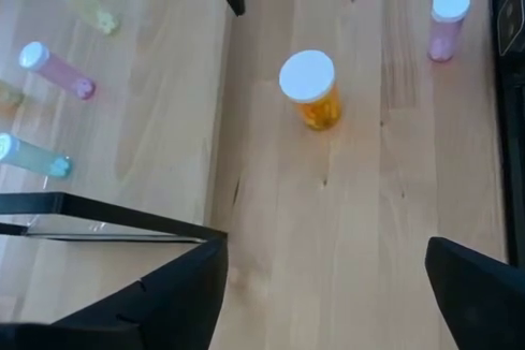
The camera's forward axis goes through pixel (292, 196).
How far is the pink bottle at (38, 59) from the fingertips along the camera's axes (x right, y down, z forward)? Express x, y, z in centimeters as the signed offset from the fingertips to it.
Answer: -24.0, -14.3, 20.0
